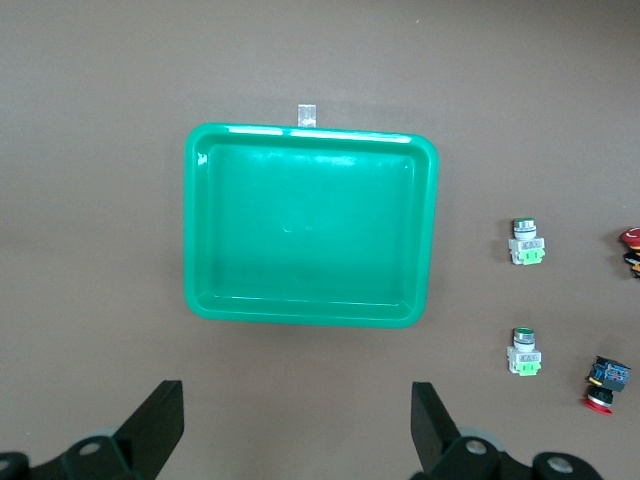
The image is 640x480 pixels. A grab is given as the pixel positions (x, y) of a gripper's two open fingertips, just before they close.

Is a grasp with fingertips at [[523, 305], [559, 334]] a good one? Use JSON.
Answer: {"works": false, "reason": "misses"}

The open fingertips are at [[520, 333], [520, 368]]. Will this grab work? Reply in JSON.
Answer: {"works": false, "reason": "finger_hits_object"}

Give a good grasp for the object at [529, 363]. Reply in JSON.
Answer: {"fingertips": [[501, 349], [540, 348]]}

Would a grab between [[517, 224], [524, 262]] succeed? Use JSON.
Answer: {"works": false, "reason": "finger_hits_object"}

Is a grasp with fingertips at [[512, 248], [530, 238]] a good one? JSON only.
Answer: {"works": false, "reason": "too_narrow"}

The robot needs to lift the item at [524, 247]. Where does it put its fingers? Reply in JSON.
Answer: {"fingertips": [[504, 254], [538, 232]]}

